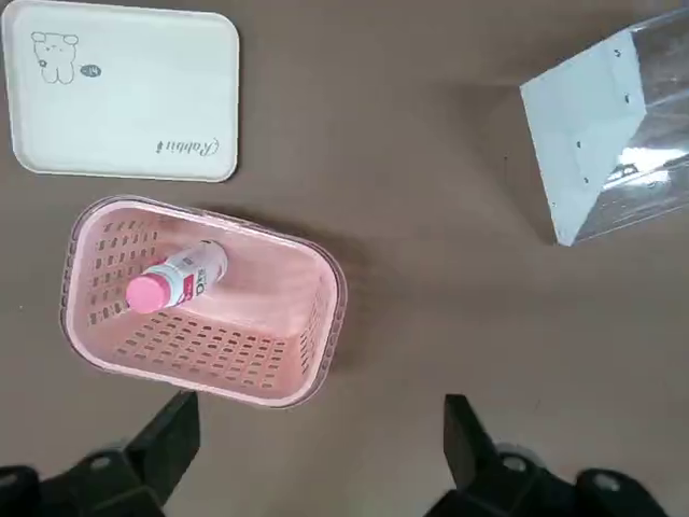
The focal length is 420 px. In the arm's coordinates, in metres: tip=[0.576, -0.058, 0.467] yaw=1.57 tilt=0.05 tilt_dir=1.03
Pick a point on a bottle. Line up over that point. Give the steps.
Bottle: at (168, 284)
Where the gripper would land: (331, 270)
Error right in the image ≈ -0.166 m
Error up in the image ≈ -0.010 m
Image right, in the arm's axes = (cos(yaw), sin(yaw)) = (cos(1.57), sin(1.57)) = (0.001, 1.000)
Image up, in the arm's axes = (-sin(yaw), cos(yaw)) = (-1.000, 0.001)
Move = error right · image right + error up · image up = -0.166 · (0.001, 1.000) + (-0.010) · (-1.000, 0.001) = (0.010, -0.166) m
Target = tip + move = (0.576, -0.058) + (0.010, -0.166) = (0.586, -0.224) m
Distance to move = √(0.010² + (-0.166)²) = 0.166 m
Lined up to begin with (within 0.02 m)? 0.166 ≥ 0.02, so no
